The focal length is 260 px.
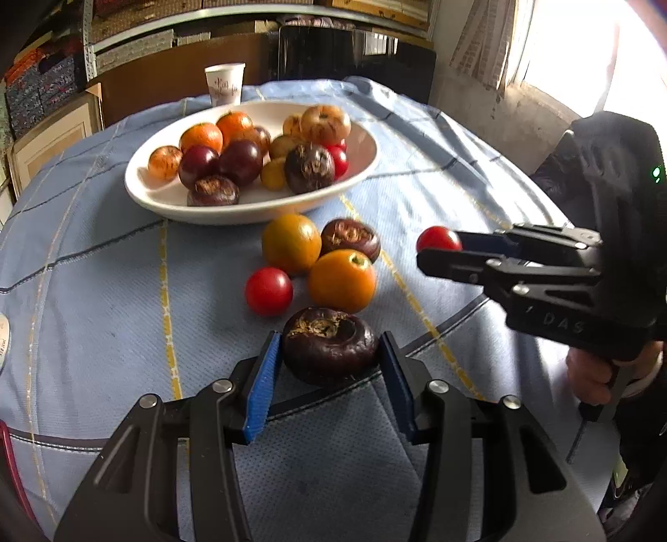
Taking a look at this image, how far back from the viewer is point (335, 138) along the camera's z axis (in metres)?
0.20

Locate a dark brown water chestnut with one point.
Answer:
(329, 351)

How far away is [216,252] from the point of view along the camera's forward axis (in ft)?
0.56

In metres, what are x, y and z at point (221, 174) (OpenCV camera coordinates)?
(-0.086, -0.080, 0.180)

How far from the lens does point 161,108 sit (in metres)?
0.37

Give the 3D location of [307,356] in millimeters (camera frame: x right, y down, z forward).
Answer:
(-10, 35, 108)

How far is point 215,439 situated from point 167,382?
91mm

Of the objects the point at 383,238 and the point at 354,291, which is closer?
the point at 354,291

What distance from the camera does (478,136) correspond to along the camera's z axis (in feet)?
3.95

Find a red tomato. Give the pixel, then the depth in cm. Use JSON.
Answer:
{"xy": [269, 291], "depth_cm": 13.4}

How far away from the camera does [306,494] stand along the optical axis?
0.09 meters

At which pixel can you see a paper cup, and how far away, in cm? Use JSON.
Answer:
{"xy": [225, 86], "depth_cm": 32.3}

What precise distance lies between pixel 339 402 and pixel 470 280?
0.315ft

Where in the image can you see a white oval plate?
(363, 167)

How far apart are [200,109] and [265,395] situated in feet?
1.67

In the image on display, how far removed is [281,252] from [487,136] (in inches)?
63.51

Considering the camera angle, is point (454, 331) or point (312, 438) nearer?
point (312, 438)

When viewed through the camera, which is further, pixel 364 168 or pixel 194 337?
pixel 364 168

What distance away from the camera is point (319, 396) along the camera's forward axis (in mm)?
124

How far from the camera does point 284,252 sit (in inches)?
5.71

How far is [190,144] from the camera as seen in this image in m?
0.20
